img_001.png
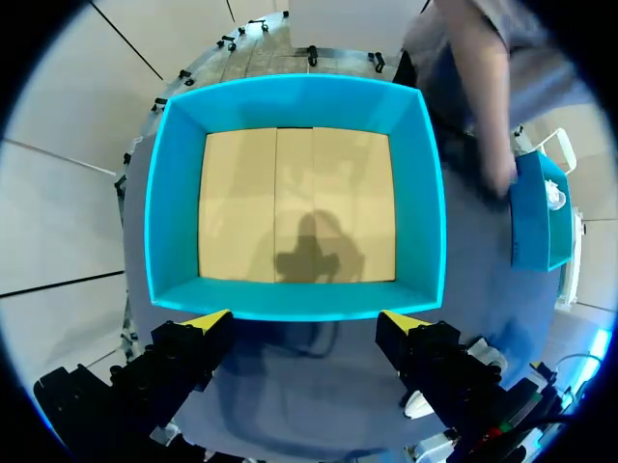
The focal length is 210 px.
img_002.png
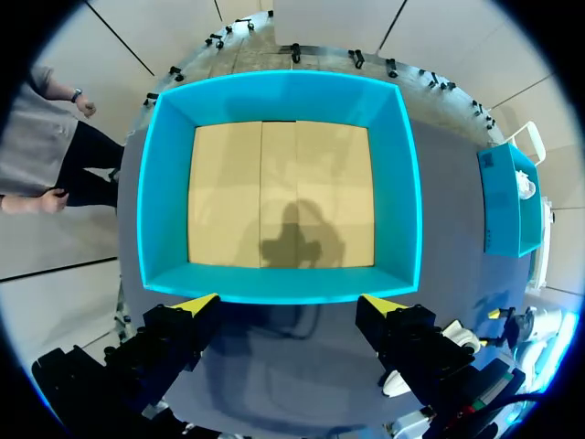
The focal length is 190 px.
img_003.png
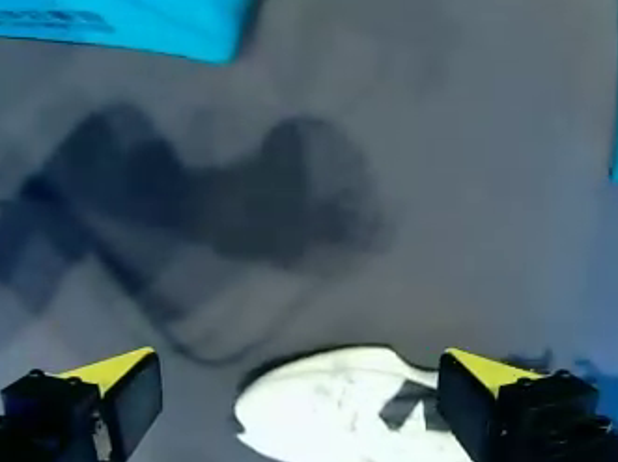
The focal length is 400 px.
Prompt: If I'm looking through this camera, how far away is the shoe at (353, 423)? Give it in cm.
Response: 28.2 cm

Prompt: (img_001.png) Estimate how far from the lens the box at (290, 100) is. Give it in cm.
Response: 25.6 cm

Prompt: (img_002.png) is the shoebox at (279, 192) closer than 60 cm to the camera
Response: yes

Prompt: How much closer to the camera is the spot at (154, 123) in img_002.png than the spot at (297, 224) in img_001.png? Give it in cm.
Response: 13.4 cm

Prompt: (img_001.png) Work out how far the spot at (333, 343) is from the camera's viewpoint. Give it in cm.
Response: 34.3 cm

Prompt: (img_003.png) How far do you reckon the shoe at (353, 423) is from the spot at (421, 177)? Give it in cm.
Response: 20.8 cm

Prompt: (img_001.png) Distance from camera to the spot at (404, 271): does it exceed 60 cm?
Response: no

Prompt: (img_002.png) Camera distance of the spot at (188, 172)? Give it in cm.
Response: 33.2 cm

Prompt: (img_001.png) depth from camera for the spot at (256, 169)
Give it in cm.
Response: 33.6 cm

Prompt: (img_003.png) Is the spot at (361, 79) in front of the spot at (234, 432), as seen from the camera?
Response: yes

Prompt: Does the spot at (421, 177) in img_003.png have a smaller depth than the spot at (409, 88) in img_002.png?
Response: yes

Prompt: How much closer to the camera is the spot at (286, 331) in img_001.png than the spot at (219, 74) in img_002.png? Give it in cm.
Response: 76.2 cm

